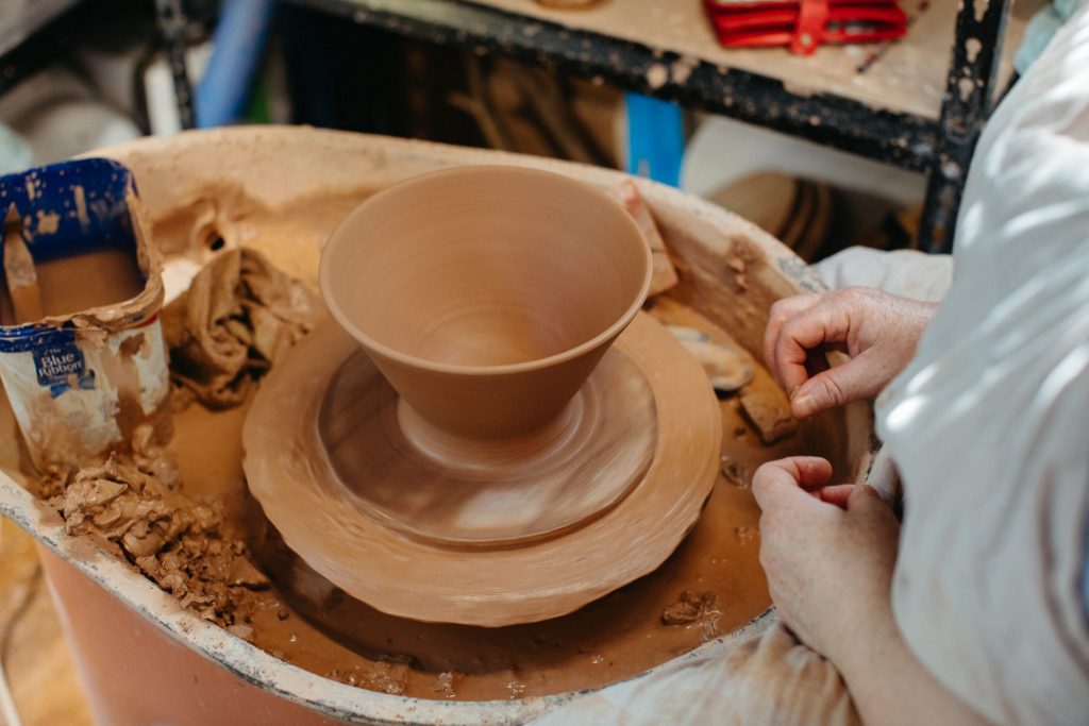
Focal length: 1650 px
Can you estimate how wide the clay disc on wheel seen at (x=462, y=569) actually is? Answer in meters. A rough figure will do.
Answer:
Roughly 0.28 m.
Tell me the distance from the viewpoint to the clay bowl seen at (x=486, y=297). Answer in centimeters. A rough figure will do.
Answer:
114 cm from the camera.
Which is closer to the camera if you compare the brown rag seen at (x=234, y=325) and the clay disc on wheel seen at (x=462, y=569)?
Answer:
It looks like the clay disc on wheel is nearer.
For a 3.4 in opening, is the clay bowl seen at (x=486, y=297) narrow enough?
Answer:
no
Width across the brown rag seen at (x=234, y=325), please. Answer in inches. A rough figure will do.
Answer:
I'd put it at 4 in.
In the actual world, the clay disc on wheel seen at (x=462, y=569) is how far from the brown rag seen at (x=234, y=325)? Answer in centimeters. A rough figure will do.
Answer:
I get 29 cm.
